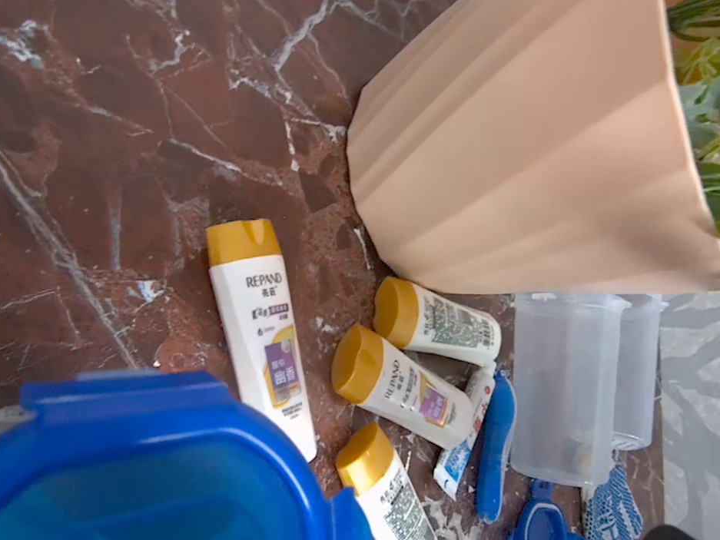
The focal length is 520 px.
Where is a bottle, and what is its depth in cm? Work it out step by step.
Location: (248, 272)
Edge pixels: (229, 350), (297, 335)
Size in the image = √((297 - 229)² + (350 - 335)²) = 70 px
True size ≈ 3.6 cm
Distance = focal length · true size / size in the image = 520 · 3.6 / 70 = 26.7 cm
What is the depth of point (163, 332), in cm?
24.8
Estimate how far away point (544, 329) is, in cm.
44.9
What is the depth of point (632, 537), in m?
0.577
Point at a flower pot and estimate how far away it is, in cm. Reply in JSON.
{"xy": [519, 147], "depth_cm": 23.6}
